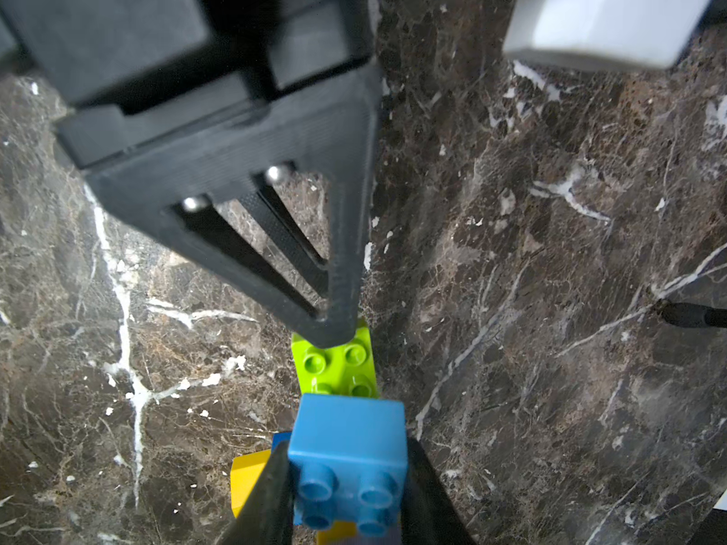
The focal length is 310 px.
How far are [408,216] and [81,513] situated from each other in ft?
1.11

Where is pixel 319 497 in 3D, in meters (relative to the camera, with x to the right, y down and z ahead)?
(-0.012, 0.056, 0.079)

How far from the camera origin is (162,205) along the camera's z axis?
0.213 ft

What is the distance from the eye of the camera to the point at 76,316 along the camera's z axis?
189 mm

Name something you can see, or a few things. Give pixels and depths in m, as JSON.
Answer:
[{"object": "light blue brick", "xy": [349, 439], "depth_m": 0.082}]

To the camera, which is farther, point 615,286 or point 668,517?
point 668,517

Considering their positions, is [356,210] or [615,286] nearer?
[356,210]

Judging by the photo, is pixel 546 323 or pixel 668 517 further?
pixel 668 517

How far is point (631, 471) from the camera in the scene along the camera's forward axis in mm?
324

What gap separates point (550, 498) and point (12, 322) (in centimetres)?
47.3

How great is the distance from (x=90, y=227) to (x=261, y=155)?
0.19 metres

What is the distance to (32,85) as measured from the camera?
15.5cm

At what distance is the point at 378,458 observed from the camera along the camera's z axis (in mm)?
78

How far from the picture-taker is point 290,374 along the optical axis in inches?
8.97

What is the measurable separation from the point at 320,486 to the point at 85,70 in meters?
0.10

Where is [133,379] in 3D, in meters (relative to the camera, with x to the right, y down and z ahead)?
(-0.166, 0.072, 0.207)

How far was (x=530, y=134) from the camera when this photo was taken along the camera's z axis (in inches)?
8.39

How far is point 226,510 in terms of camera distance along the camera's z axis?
0.824ft
